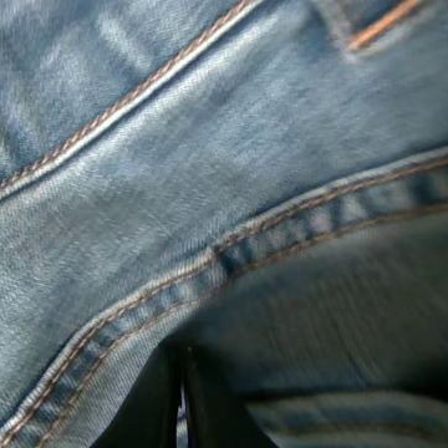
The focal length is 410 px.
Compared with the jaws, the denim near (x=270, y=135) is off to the right.
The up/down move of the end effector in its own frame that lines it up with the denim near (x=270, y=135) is 5 cm up.
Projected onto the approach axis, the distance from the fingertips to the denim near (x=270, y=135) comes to 4 cm.
